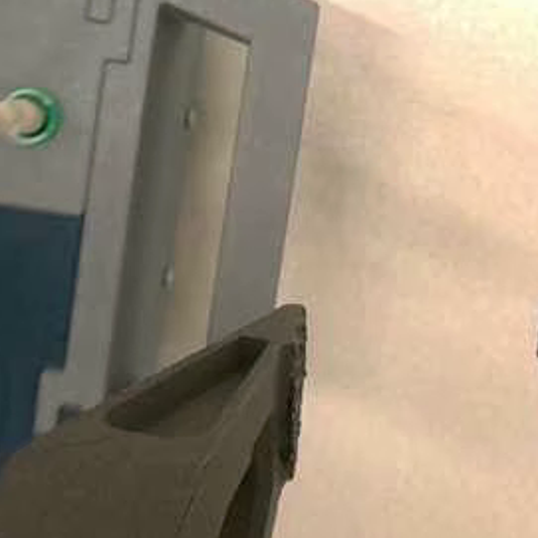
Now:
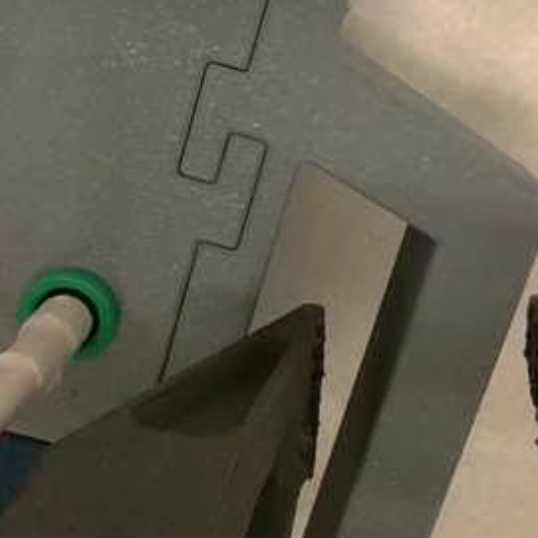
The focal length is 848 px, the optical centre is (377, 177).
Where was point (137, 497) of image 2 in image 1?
on the gripper
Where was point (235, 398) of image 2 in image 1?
on the gripper
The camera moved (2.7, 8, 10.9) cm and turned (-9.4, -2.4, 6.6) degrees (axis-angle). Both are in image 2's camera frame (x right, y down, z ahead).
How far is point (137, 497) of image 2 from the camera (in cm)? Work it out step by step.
In image 1: it moves with the camera, so can't triangulate
Depth by eye ≈ 7.5 cm
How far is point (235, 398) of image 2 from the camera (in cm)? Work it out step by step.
In image 1: it moves with the camera, so can't triangulate
Depth by eye ≈ 9.7 cm
